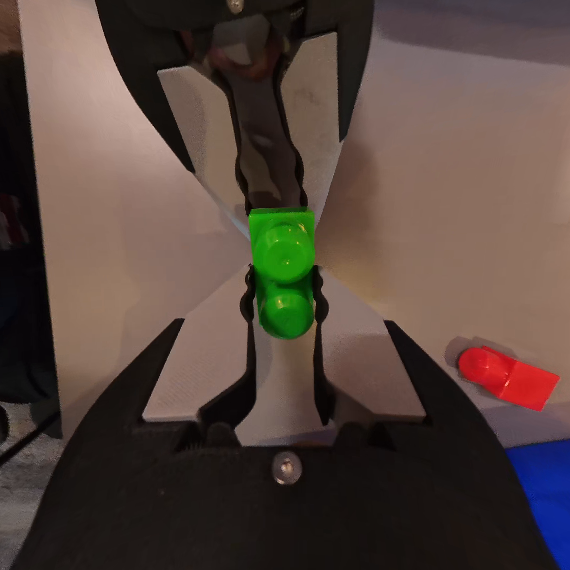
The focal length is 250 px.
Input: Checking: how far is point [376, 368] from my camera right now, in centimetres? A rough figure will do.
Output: 7
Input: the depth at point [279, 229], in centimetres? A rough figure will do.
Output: 11
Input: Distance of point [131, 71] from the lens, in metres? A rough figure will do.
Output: 0.10
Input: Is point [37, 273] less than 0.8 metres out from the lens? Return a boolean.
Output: True
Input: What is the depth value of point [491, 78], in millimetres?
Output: 184
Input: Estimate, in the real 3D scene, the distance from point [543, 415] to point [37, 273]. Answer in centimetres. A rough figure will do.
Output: 59
